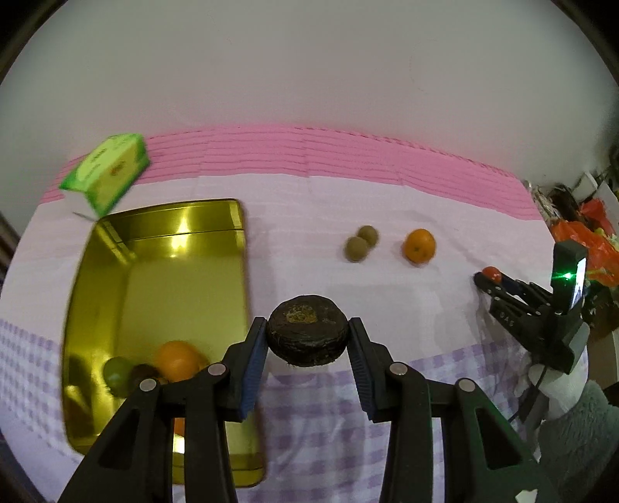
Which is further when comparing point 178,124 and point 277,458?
point 178,124

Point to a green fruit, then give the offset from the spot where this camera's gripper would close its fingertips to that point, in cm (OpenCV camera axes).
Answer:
[116,373], offset (-15.2, 5.4, -0.2)

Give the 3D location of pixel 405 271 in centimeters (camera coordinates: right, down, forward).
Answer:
(10.9, 1.0, 25.3)

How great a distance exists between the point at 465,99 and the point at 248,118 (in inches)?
16.90

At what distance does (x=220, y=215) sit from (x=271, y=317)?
154mm

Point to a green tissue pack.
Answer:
[106, 172]

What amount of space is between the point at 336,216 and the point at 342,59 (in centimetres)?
27.4

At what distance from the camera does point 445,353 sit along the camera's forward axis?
0.672 feet

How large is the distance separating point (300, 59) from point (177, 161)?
256mm

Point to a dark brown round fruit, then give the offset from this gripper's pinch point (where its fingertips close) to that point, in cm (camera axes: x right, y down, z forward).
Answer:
[308,335], offset (0.0, -0.4, -3.2)

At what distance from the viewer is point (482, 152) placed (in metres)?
0.416

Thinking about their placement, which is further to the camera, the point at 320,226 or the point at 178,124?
the point at 178,124

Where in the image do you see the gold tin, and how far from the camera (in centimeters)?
(155,248), 22.6 centimeters

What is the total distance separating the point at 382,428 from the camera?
0.533 feet

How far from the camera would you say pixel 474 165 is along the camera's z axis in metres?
0.427

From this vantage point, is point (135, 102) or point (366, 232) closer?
point (366, 232)

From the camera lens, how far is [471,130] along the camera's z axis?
0.373 meters

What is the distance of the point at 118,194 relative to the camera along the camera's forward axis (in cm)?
25.5

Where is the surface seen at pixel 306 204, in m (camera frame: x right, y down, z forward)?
(-0.001, -0.071, 0.287)

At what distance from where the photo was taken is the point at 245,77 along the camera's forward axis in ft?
0.966

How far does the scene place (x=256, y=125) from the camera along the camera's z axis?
376mm

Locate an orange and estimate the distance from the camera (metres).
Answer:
(419, 246), 0.239 metres
